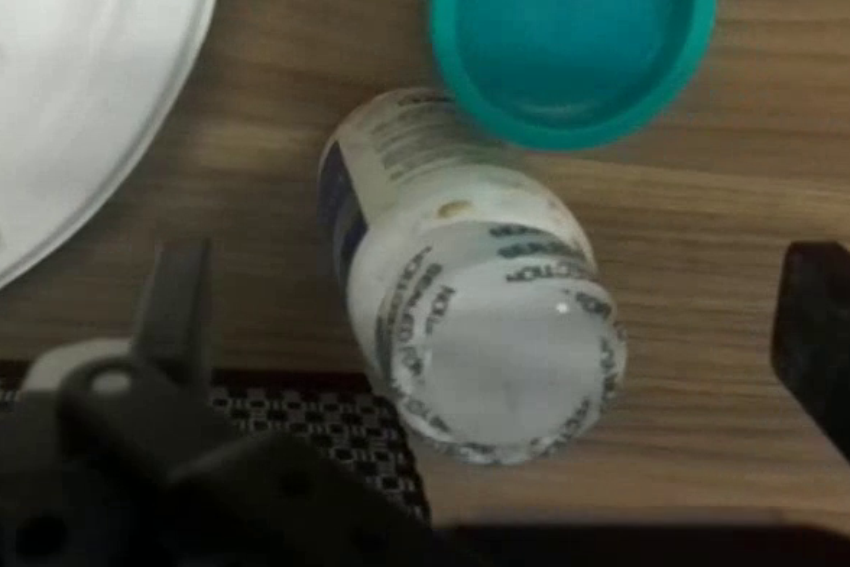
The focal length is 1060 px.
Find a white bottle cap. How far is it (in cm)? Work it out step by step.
Pixel: (502, 346)
Opposite edges: (395, 285), (607, 403)
Size in the image = √((607 - 395)² + (403 - 285)²) = 243 px
Physical size ≈ 4.0 cm
Distance = focal length × physical size / size in the image = 1060 × 4.0 / 243 = 17.4 cm
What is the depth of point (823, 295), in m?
0.146
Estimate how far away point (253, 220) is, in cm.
25.2
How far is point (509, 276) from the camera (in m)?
0.167
